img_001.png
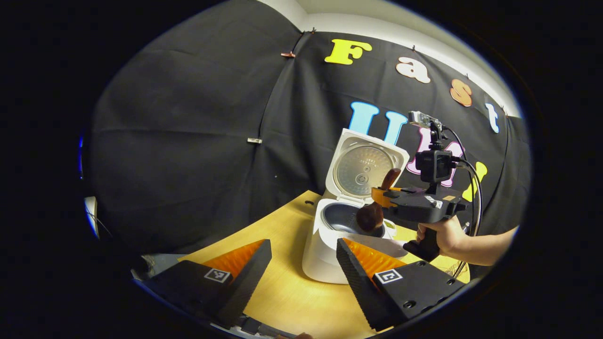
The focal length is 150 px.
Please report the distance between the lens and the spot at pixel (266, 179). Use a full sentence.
From the lens, the spot at pixel (266, 179) is about 98.1 centimeters away.
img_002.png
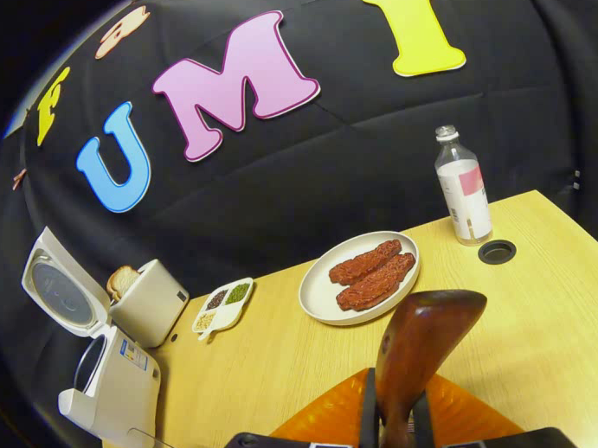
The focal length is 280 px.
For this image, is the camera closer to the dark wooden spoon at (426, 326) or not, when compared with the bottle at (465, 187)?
yes
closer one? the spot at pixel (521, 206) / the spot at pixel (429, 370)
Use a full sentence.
In this photo, of the spot at pixel (521, 206) and the spot at pixel (429, 370), the one closer to the camera is the spot at pixel (429, 370).
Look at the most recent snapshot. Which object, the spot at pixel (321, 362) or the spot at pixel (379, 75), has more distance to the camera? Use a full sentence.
Comparing how far the spot at pixel (321, 362) and the spot at pixel (379, 75) are from the camera, the farther is the spot at pixel (379, 75).
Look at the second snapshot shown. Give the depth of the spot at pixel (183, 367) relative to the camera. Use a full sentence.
Looking through the camera, the spot at pixel (183, 367) is about 47.2 centimeters away.
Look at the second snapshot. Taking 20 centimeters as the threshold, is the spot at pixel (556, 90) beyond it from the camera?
yes
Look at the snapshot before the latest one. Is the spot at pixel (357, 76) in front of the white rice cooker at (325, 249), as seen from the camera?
no
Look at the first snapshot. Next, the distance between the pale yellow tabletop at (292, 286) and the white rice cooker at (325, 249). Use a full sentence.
The pale yellow tabletop at (292, 286) and the white rice cooker at (325, 249) are 17.8 centimeters apart.
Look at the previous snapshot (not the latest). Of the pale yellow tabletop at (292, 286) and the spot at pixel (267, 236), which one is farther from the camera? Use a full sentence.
Of the spot at pixel (267, 236) and the pale yellow tabletop at (292, 286), the more remote from the camera is the spot at pixel (267, 236).
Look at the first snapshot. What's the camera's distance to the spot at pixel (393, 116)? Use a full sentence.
The spot at pixel (393, 116) lies at roughly 67.9 centimeters from the camera.
